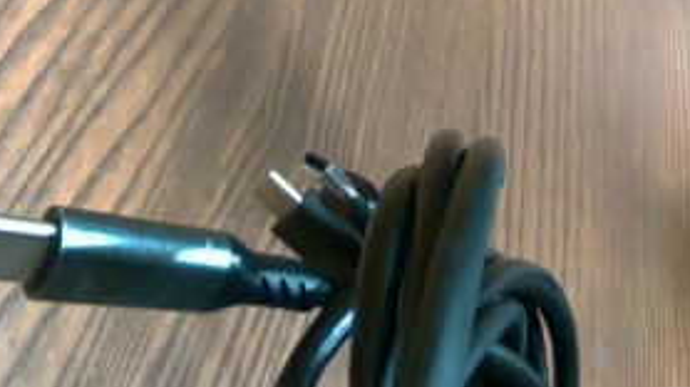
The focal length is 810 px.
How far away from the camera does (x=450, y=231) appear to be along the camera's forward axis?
83 mm

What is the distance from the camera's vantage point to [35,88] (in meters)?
0.219

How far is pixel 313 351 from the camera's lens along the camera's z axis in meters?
0.119

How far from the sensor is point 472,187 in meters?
0.087

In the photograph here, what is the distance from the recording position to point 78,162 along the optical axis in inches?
8.57

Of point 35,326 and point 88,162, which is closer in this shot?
point 35,326

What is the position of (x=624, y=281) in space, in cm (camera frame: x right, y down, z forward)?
(13.5, 4.2, 38.0)

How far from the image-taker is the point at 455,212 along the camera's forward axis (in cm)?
8.5

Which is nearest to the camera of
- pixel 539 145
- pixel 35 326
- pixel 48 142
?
pixel 35 326

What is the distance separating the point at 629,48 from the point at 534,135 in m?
0.149

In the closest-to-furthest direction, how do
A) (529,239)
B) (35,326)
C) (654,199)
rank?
(35,326)
(529,239)
(654,199)

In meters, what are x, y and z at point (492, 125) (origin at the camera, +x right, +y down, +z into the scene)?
(0.065, -0.029, 0.356)

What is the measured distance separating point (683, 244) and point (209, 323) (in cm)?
31.1

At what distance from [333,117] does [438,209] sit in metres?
0.204

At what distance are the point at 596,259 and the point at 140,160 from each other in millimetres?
227

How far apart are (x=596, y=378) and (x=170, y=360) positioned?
0.199m

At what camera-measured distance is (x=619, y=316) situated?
0.365m

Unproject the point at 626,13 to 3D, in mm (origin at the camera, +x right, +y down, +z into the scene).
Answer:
(174, -110, 503)

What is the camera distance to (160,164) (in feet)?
0.769

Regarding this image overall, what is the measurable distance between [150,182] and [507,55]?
0.214 meters

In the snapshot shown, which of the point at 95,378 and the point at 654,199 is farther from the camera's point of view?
the point at 654,199

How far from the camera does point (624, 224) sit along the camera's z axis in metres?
0.401
